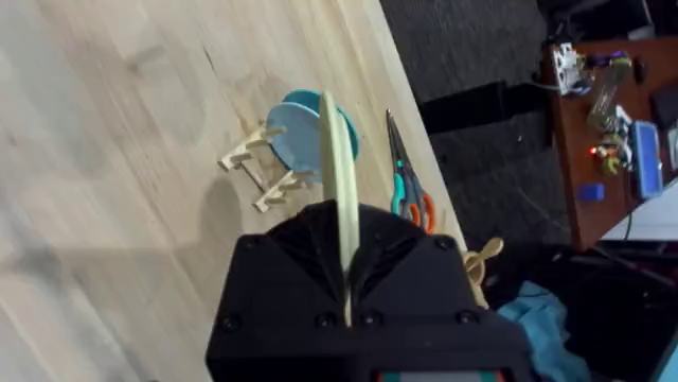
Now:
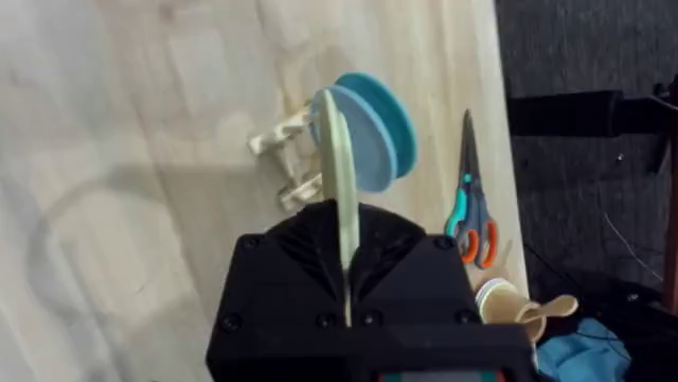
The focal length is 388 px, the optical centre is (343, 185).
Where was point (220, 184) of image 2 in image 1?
[201, 200]
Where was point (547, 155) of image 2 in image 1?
[460, 147]
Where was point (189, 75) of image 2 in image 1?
[160, 114]
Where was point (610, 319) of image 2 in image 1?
[544, 279]
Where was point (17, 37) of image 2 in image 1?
[10, 103]
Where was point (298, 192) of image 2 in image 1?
[267, 196]
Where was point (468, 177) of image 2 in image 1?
[400, 163]
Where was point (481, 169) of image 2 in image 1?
[409, 156]
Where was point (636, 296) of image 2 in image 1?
[559, 255]
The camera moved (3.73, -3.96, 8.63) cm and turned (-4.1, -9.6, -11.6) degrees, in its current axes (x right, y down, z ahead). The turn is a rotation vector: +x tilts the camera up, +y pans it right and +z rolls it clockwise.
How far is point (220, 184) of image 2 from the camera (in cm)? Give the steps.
Same point in image 1: (201, 200)
Lens distortion: small
With the camera's turn undone = (201, 200) rotated by (4.1, 9.6, 11.6) degrees = (273, 151)
Shift in x = 273 - 220 = 53 px
Pixels from centre = 273 - 343 = -70 px
Depth = (focal length · move right - pixels from centre · move ahead) / shift = (388 · 3.73 - (-70) · 8.63) / 53 = (1447.24 - (-604.1)) / 53 = 2051.34 / 53 = 38.7 cm
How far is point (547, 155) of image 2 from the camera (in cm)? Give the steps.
Same point in image 1: (460, 147)
Lens distortion: small
With the camera's turn undone = (460, 147) rotated by (4.1, 9.6, 11.6) degrees = (545, 148)
Shift in y = 148 - 155 = -7 px, too small to triangulate
Depth ≈ 198.8 cm
